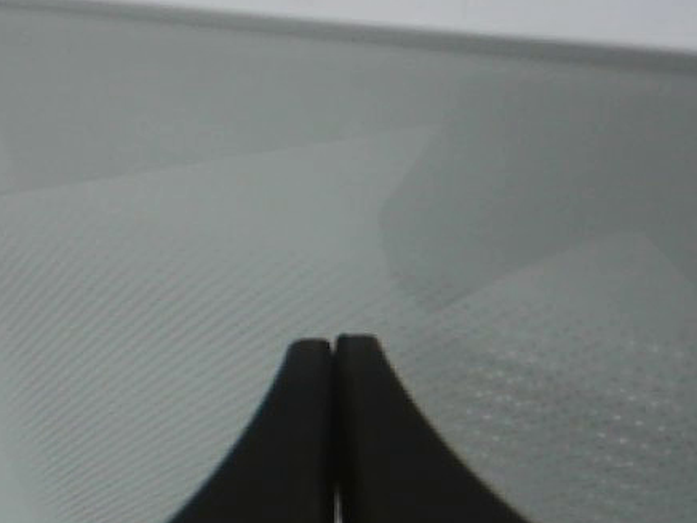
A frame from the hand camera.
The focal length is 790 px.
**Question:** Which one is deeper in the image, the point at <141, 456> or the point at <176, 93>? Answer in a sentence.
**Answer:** Of the point at <176, 93> and the point at <141, 456>, the more remote from the camera is the point at <141, 456>.

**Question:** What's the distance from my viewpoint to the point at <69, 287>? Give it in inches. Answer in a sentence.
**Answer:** The range from the camera to the point at <69, 287> is 6.9 inches.

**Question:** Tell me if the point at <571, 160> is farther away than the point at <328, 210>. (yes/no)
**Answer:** No

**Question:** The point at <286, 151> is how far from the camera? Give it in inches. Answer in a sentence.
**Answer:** The range from the camera to the point at <286, 151> is 5.1 inches.

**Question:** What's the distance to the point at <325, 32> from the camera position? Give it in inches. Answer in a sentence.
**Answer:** Looking through the camera, the point at <325, 32> is about 4.5 inches away.

